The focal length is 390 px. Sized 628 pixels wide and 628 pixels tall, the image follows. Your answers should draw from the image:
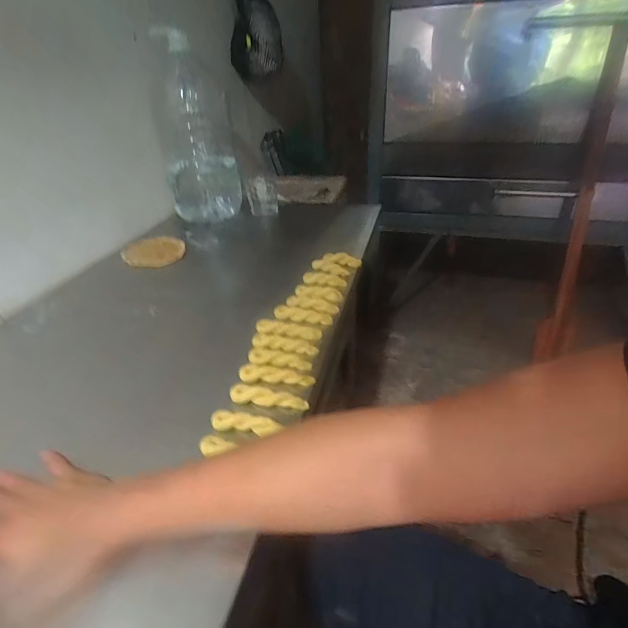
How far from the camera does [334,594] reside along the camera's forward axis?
533 mm

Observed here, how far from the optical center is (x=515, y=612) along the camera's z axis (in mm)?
444

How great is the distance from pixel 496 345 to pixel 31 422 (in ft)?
6.046

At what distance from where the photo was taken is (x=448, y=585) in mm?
488

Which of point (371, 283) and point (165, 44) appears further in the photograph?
point (371, 283)

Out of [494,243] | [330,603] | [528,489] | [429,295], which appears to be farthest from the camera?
[429,295]

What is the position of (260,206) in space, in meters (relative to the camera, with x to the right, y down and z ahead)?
(-0.148, -0.297, 1.080)

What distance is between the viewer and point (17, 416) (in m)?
0.682

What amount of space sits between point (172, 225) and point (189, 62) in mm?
376

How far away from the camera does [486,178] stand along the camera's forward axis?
1.466m

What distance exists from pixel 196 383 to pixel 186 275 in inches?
10.44

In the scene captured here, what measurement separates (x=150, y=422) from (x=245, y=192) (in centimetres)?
65.5

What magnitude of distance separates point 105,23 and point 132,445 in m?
0.947

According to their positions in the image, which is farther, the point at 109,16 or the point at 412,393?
the point at 412,393

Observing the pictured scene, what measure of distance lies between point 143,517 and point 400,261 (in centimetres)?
170.0

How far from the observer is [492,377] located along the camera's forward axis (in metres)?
1.723

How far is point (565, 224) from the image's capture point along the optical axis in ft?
4.758

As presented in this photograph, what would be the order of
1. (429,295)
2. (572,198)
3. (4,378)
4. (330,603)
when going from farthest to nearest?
(429,295) > (572,198) > (4,378) > (330,603)

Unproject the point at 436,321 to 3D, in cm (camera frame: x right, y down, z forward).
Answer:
(59.3, 3.4, 190.0)

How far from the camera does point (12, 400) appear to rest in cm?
67.9

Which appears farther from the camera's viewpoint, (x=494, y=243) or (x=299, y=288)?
(x=494, y=243)

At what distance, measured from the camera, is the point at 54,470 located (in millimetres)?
420

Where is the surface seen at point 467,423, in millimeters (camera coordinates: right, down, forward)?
(108, 78, 277)
